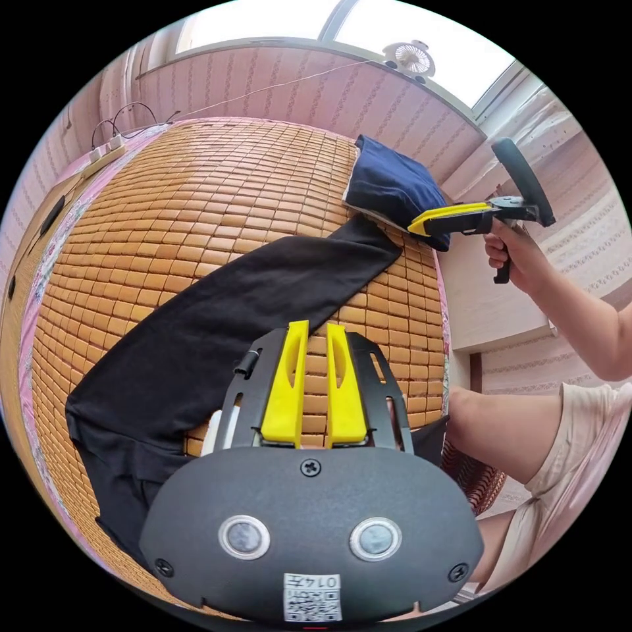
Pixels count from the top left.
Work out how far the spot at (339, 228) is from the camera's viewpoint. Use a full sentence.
From the lens, the spot at (339, 228) is about 11.3 inches away.

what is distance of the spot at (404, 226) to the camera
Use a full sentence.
The spot at (404, 226) is at a depth of 12.0 inches.

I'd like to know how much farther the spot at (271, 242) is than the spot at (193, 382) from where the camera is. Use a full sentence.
The range offset of the spot at (271, 242) beyond the spot at (193, 382) is 2.9 inches.

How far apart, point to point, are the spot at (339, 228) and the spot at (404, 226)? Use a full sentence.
Going straight from the spot at (339, 228) to the spot at (404, 226) covers 5.2 inches.

